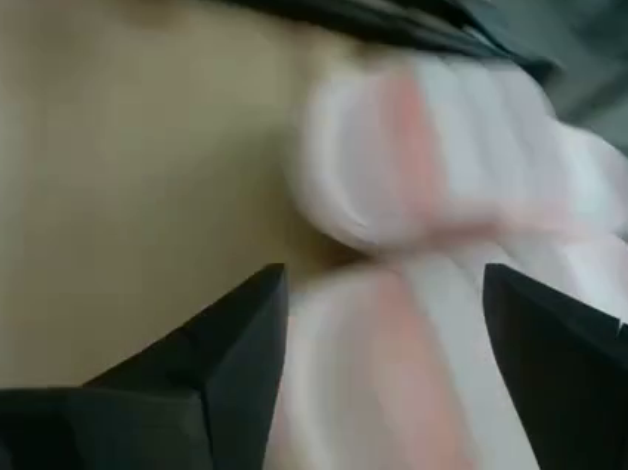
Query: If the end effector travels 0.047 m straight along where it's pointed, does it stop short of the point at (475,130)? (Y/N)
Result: Y
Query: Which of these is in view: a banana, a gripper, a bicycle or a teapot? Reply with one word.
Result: Gripper
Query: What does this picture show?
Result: A blurry close-up shows black gripper fingers near soft-looking white and pink striped material on a tan surface.
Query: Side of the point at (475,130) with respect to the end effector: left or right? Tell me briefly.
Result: I'm going with right.
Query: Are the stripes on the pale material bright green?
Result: No, the coloured stripes are pink.
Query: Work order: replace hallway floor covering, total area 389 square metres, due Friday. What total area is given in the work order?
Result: 389 square metres
